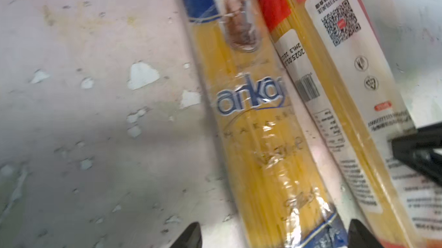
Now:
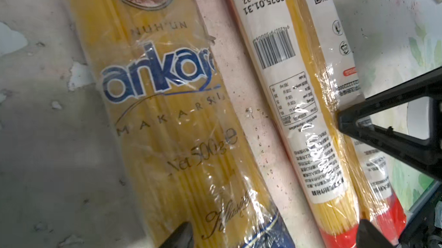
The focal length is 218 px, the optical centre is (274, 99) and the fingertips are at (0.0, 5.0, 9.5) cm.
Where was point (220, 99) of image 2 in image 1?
[291, 114]
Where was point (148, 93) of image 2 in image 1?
[246, 108]
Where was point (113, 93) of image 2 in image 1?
[223, 108]
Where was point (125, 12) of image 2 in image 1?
[234, 54]
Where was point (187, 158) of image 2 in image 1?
[271, 155]
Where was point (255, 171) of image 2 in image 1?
[316, 172]
